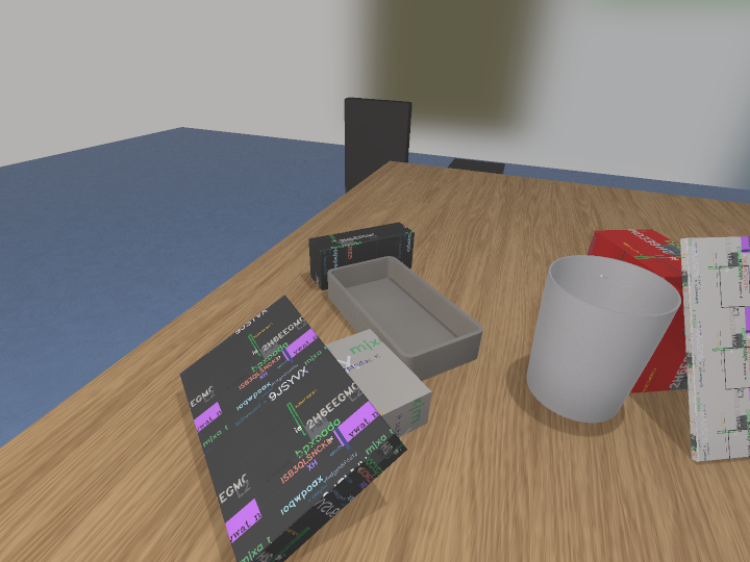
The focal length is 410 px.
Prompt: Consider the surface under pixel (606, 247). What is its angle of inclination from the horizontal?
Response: About 89°.

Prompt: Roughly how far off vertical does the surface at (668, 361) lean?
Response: About 0°.

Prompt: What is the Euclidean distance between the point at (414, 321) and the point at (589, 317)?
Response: About 15.8 centimetres.

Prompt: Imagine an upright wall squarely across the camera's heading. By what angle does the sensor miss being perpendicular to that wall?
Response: About 60°.

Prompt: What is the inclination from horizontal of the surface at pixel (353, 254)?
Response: About 90°.

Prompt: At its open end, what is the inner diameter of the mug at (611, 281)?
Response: About 7.3 centimetres.

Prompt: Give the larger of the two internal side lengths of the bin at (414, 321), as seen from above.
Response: About 13.8 centimetres.

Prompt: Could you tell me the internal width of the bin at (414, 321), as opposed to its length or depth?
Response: About 6.9 centimetres.

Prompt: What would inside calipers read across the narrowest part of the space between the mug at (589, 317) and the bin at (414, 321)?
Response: About 3.7 centimetres.

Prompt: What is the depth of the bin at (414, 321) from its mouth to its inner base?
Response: About 2.4 centimetres.

